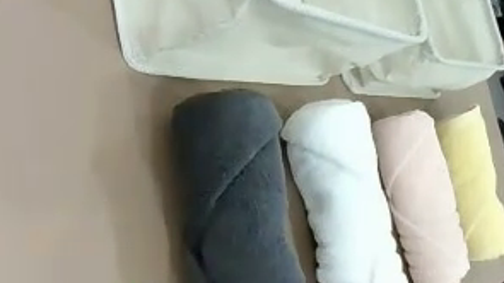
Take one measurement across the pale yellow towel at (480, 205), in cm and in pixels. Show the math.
True size ≈ 20.8 cm
Edge pixels: (458, 117), (494, 257)
Size in the image = √((494 - 458)² + (257 - 117)²) = 145 px
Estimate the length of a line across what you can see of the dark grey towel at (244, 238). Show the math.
True size ≈ 7.3 cm
Edge pixels: (185, 247), (285, 232)
Size in the image = √((285 - 185)² + (247 - 232)²) = 101 px
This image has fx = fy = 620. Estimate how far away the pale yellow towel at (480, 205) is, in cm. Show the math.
Depth = focal length × true size / size in the image = 620 × 20.8 / 145 = 88.9 cm
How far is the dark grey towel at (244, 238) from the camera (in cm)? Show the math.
Depth = focal length × true size / size in the image = 620 × 7.3 / 101 = 44.8 cm
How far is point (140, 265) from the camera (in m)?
0.412
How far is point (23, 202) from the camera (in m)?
0.347
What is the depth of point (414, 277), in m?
0.706
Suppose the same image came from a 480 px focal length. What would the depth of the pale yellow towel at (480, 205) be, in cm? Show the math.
Depth = focal length × true size / size in the image = 480 × 20.8 / 145 = 68.9 cm
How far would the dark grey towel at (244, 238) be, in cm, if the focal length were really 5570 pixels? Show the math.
Depth = focal length × true size / size in the image = 5570 × 7.3 / 101 = 402.6 cm
